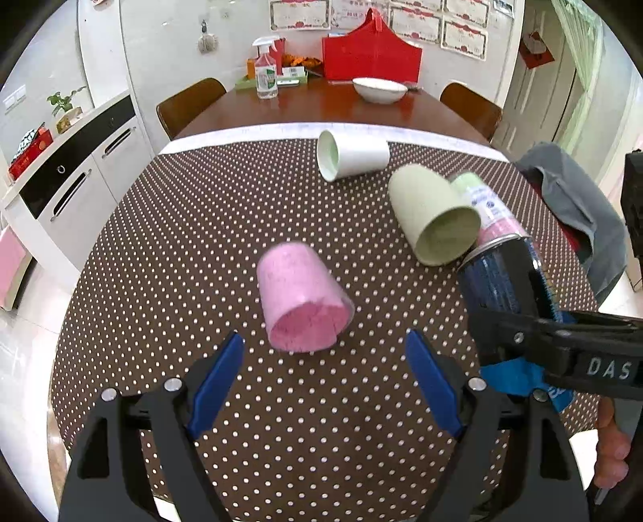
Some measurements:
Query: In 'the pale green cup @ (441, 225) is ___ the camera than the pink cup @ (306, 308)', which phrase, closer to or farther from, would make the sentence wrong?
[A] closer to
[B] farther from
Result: A
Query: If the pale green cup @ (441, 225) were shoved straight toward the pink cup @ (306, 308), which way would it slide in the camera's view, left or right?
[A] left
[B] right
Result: A
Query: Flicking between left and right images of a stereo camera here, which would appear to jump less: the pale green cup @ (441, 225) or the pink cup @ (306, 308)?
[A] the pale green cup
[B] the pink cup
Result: A
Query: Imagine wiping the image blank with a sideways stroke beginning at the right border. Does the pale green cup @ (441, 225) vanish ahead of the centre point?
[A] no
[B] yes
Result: B
